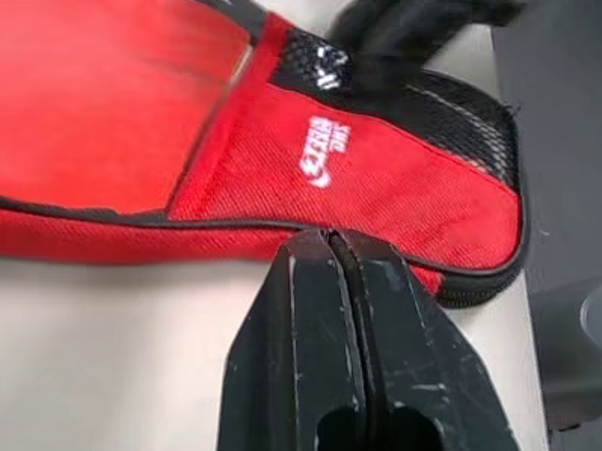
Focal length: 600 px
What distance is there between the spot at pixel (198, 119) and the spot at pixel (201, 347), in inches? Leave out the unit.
3.3

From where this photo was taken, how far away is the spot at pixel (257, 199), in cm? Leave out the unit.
19.4

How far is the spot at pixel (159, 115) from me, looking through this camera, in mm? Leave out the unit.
213

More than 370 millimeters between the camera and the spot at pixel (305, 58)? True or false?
False

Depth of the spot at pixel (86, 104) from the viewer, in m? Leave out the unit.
0.208

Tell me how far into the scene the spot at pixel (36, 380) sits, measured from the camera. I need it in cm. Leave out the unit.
15.8

